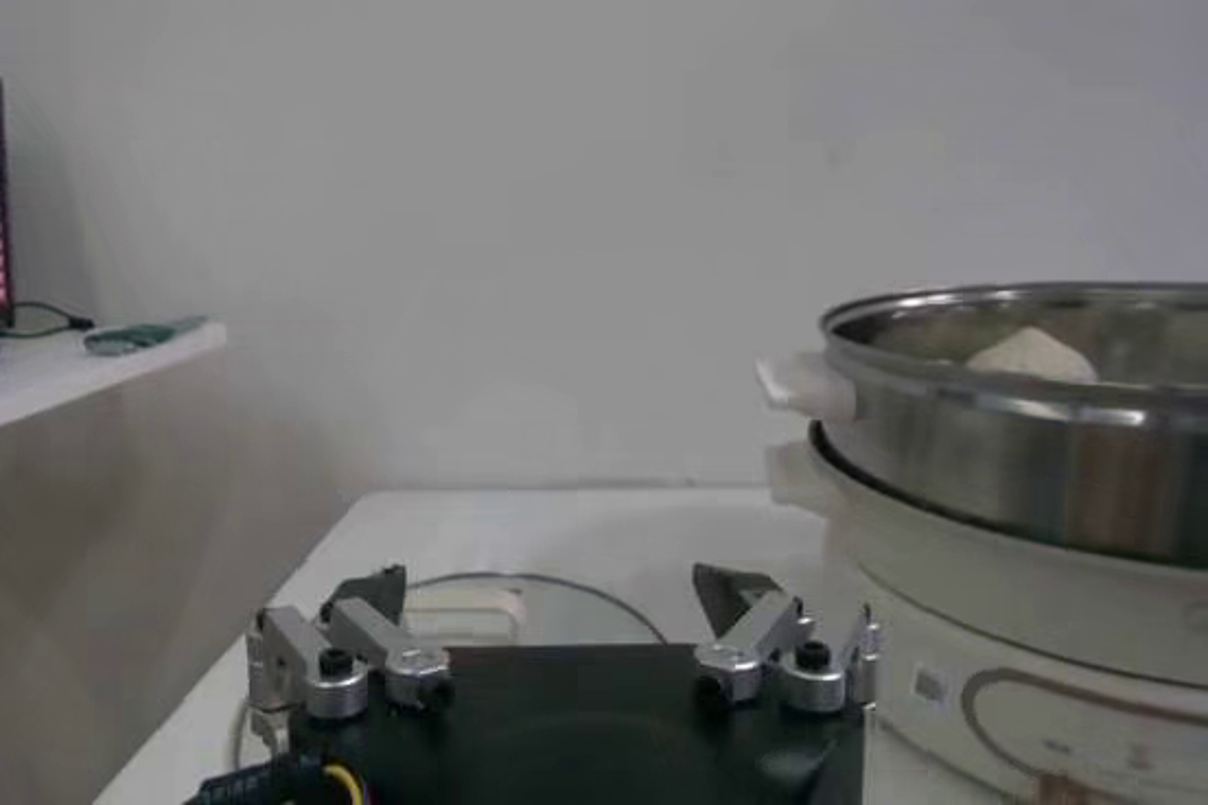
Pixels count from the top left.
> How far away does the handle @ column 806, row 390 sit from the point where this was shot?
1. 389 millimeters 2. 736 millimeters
1. 389 millimeters
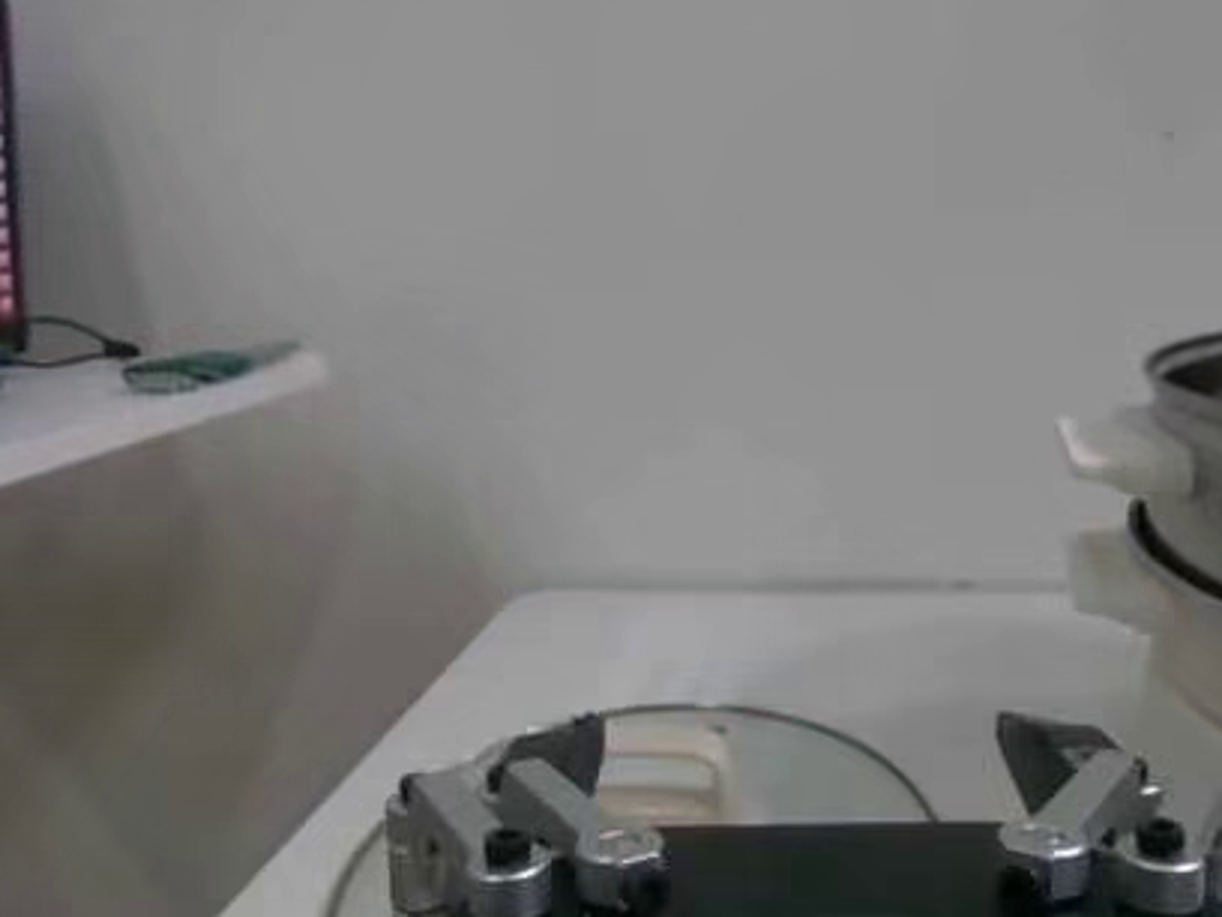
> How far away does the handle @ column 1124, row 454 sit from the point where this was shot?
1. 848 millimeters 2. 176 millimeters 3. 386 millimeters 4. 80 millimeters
3. 386 millimeters
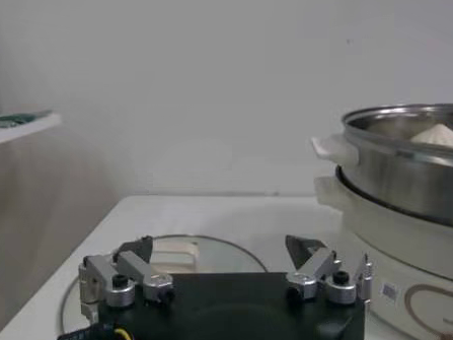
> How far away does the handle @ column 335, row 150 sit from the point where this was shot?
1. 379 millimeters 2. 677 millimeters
1. 379 millimeters
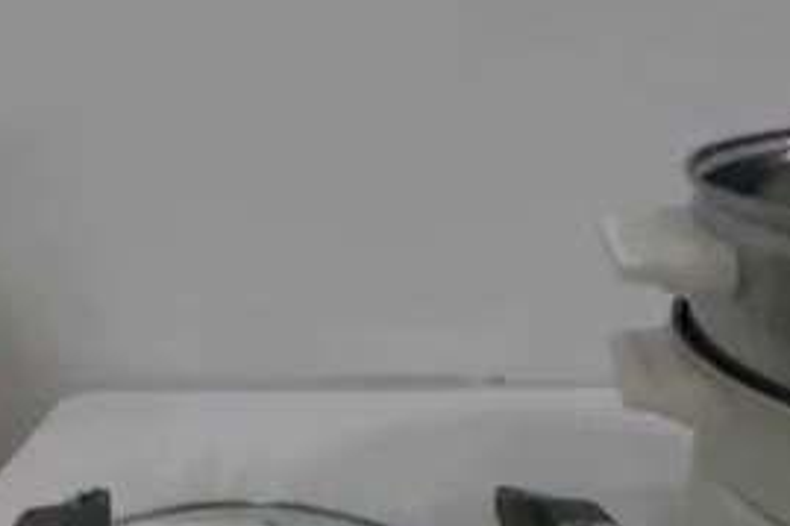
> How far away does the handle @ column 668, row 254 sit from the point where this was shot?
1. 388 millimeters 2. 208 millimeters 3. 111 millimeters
1. 388 millimeters
